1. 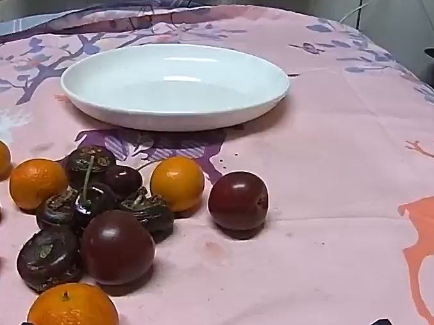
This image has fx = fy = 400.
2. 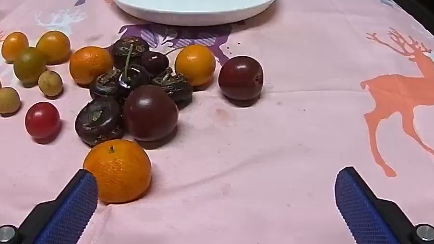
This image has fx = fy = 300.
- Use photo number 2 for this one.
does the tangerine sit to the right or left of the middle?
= left
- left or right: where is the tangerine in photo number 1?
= left
